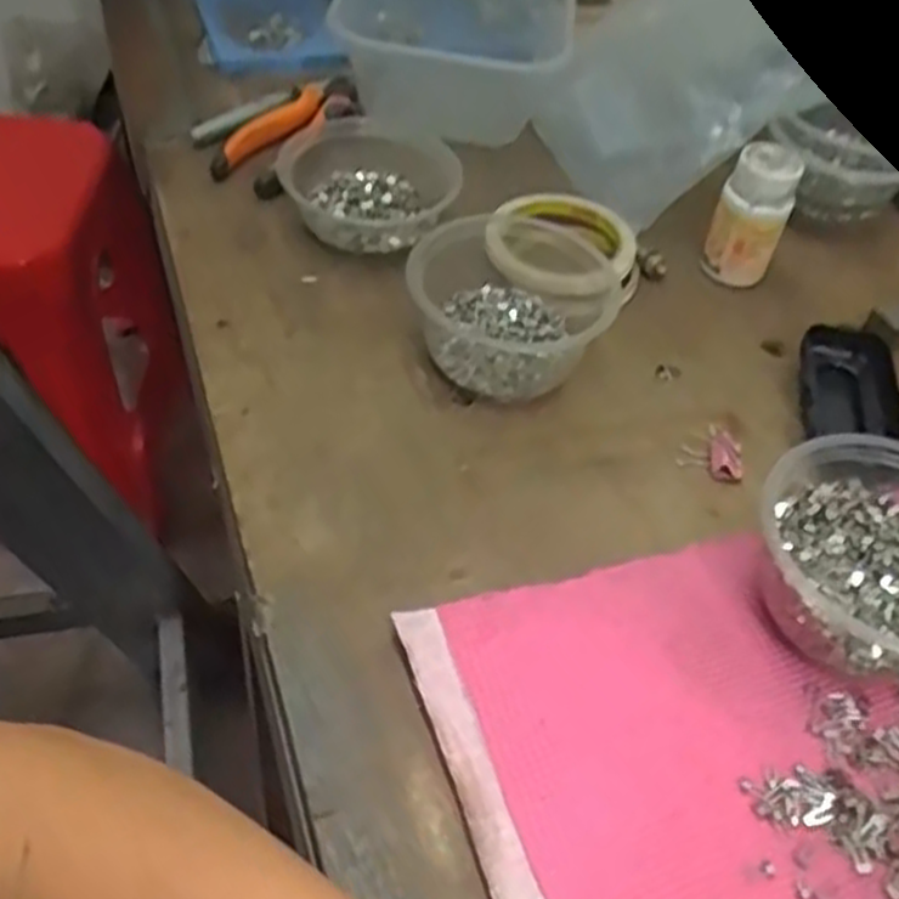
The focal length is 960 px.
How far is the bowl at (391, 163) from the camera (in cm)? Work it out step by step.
Opposite edges: (276, 174), (463, 174)
True size: about 12.6 cm
Apparent size = 463 - 276 = 187 px
Distance from the camera = focal length * true size / apparent size = 960 * 12.6 / 187 = 64.7 cm
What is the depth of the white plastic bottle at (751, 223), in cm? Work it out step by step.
Opposite edges: (780, 144), (724, 285)
True size: about 9.8 cm
Apparent size = sqrt((780 - 724)^2 + (285 - 144)^2) = 152 px
Distance from the camera = focal length * true size / apparent size = 960 * 9.8 / 152 = 61.9 cm
